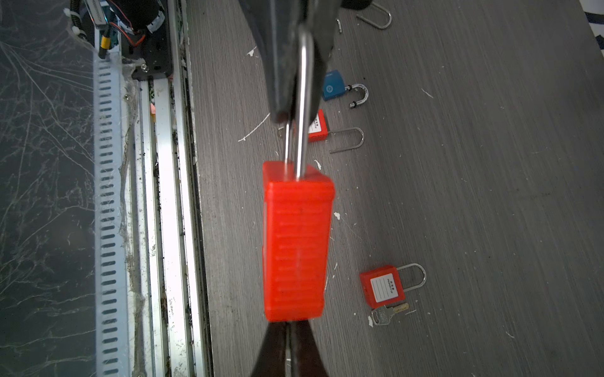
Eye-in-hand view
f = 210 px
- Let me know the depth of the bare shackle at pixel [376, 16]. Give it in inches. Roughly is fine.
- 14 in
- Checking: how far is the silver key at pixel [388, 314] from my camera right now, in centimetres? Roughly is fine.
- 28 cm
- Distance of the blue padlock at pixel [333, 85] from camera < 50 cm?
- Yes
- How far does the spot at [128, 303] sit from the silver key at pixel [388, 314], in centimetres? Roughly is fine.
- 34 cm
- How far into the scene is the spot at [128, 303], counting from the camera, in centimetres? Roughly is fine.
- 27 cm
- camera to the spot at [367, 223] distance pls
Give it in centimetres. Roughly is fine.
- 30 cm
